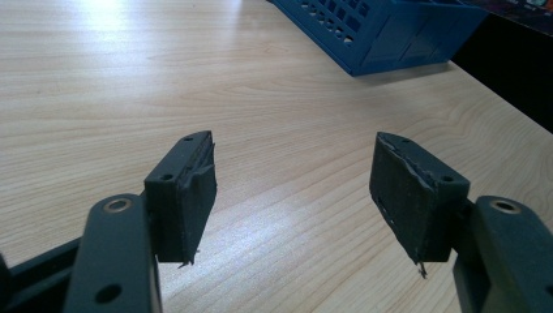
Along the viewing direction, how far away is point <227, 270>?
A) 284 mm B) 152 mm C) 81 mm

B

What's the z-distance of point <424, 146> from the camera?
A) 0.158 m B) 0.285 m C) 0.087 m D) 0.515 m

B

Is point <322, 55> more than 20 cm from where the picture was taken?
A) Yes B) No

A

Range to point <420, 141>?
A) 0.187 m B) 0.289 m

B

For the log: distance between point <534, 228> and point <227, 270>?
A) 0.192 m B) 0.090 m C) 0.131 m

C

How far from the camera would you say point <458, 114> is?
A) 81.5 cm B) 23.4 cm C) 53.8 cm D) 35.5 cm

D

